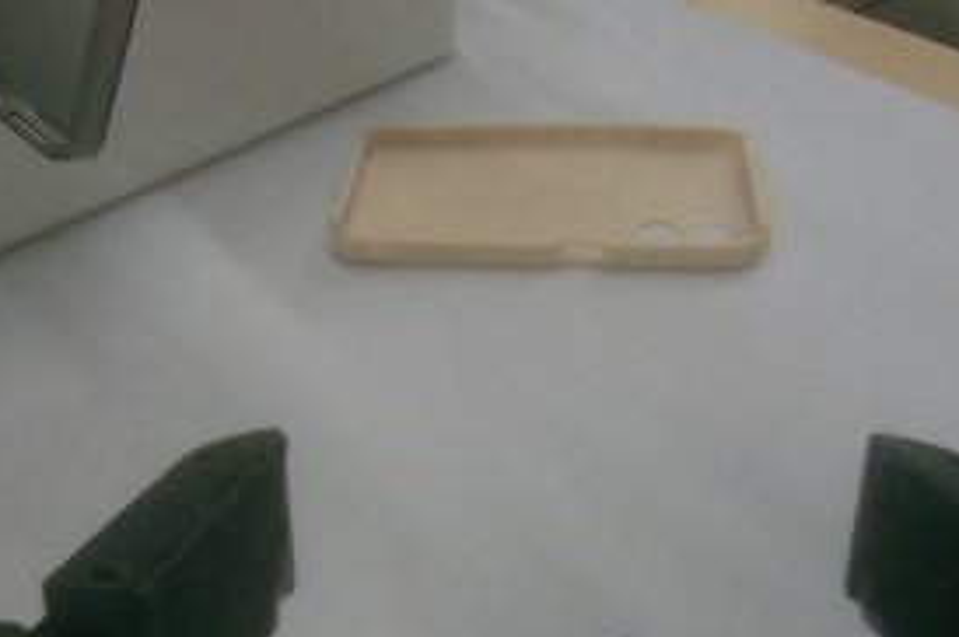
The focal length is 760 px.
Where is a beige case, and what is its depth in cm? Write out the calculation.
Location: (635, 197)
Edge pixels: (344, 197), (761, 197)
Span in the image = 761 - 344 = 417 px
Real span: about 16.6 cm
Depth = focal length * real span / span in the image = 760 * 16.6 / 417 = 30.3 cm
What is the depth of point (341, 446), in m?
0.238
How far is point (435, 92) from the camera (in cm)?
35.8
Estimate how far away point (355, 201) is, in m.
0.310
